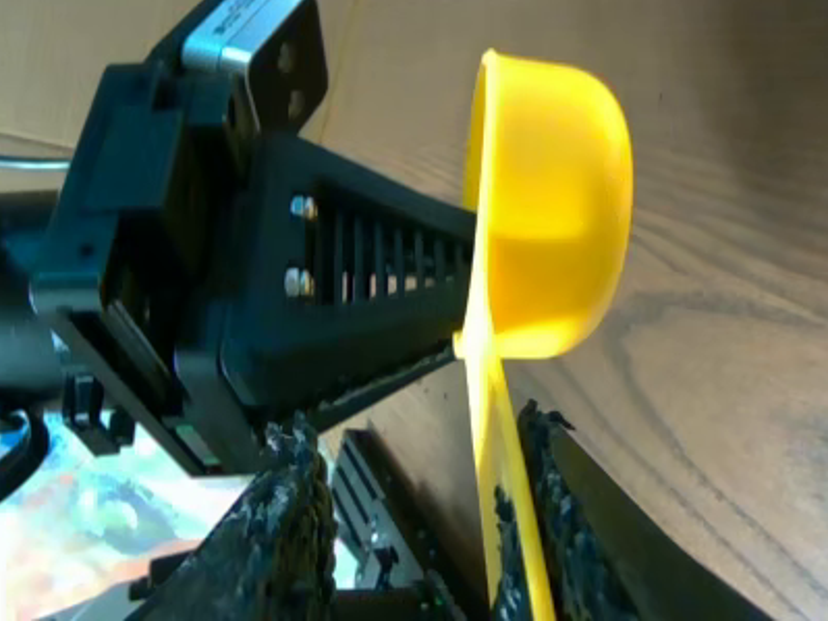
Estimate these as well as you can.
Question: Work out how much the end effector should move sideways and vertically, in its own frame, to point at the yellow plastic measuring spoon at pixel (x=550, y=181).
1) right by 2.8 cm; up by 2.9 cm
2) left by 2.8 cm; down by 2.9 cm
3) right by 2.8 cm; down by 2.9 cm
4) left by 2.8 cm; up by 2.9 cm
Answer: 1

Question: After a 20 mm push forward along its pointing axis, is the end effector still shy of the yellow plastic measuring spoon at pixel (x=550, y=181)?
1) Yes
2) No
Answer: 1

